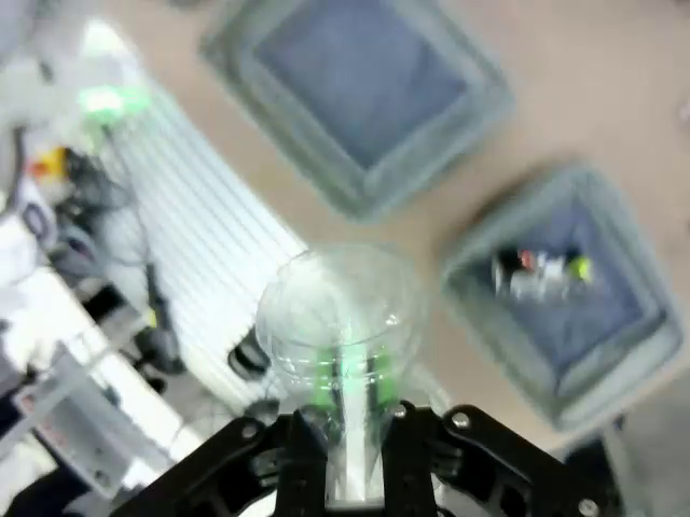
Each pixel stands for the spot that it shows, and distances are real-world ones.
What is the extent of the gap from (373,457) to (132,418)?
0.950 meters

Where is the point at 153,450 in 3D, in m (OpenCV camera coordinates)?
(-0.471, 0.455, 0.837)

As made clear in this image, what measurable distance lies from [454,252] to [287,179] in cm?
22.1

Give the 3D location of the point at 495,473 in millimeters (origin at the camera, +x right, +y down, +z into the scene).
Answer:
(38, 51, 84)

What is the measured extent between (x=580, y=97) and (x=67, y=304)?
3.261ft

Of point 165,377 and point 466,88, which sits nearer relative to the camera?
point 466,88

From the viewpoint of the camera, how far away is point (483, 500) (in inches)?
3.42

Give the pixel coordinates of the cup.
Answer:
[339, 312]

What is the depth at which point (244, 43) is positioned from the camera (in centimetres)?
41.0

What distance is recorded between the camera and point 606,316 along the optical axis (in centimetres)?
43.0

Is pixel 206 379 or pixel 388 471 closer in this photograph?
pixel 388 471

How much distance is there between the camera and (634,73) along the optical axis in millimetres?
319

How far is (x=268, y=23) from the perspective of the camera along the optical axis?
1.304ft

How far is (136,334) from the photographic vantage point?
2.669 ft

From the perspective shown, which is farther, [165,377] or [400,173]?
[165,377]

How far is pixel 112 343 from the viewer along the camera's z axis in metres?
0.742

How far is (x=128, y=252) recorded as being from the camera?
2.549 ft

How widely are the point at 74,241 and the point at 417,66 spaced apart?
82.4 centimetres
